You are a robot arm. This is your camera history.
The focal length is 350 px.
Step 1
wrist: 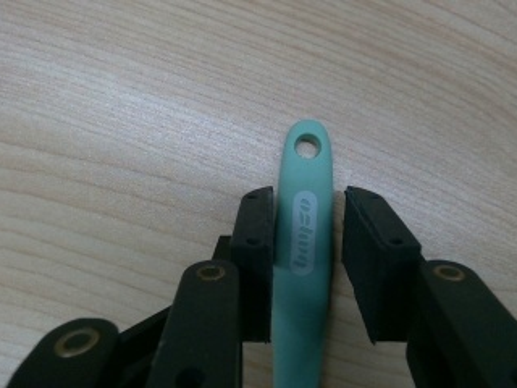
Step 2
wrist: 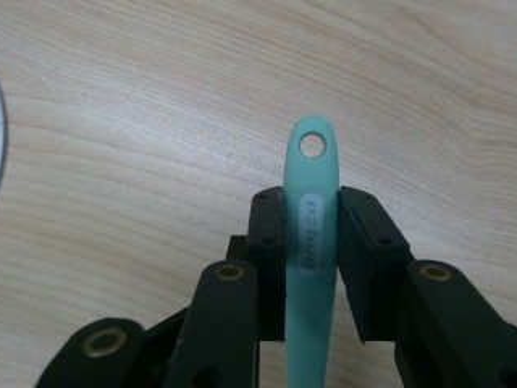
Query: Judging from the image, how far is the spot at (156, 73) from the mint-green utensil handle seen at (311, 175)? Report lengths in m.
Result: 0.102 m
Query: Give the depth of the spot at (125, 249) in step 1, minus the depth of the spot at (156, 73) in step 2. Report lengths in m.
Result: -0.048 m
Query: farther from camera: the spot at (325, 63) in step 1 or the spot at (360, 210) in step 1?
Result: the spot at (325, 63) in step 1
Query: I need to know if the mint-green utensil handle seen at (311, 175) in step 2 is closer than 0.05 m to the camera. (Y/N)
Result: N
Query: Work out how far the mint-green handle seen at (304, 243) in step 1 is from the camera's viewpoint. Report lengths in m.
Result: 0.088 m
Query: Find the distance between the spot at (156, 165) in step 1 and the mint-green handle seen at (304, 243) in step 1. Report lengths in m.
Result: 0.057 m
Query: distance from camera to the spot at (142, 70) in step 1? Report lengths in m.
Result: 0.118 m
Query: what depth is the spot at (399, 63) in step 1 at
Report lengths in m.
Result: 0.112 m
